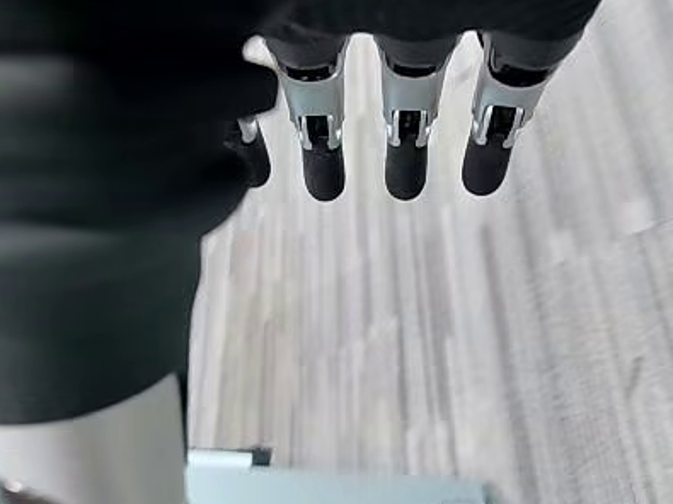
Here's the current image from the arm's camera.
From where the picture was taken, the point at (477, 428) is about 76.2 centimetres away.
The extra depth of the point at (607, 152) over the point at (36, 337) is 69.6 centimetres.
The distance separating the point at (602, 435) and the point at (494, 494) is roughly 17.4 centimetres.
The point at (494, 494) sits 70.3 centimetres from the camera.
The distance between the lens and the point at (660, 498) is 55.9 centimetres.
